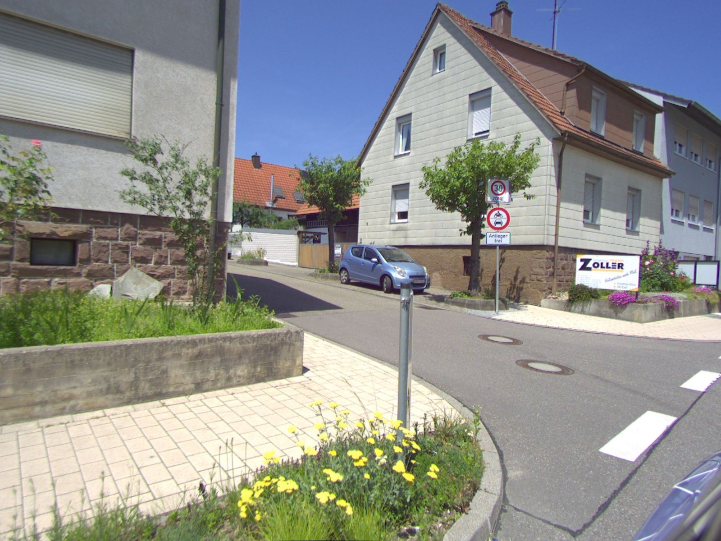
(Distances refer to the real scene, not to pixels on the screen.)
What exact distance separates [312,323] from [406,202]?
36.5 feet

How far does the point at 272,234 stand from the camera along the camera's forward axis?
2672cm

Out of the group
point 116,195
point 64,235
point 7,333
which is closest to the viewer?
point 7,333

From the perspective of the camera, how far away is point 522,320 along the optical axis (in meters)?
10.7

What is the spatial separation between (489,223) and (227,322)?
8.38 meters

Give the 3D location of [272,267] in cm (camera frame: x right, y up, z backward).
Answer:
(-448, 16, -2244)

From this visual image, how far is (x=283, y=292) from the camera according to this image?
39.7ft

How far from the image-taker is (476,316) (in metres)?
10.7

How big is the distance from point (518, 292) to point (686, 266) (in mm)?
8348

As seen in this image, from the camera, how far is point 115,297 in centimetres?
515

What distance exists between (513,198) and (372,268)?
4896 mm

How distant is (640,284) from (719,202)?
45.1 feet

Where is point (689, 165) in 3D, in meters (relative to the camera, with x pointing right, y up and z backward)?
(14.60, 4.49, -21.00)

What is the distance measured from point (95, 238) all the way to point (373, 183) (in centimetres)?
1459

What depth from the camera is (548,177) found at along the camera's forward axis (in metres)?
13.6

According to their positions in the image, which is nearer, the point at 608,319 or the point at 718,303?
the point at 608,319

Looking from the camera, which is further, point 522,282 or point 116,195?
point 522,282

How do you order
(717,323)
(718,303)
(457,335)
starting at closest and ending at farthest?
(457,335) → (717,323) → (718,303)

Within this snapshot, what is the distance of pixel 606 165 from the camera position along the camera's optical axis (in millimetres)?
15643

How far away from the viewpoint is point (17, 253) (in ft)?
18.0

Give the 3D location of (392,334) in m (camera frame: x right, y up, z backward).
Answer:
(0.54, -1.06, -7.79)

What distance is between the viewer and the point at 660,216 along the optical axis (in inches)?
739
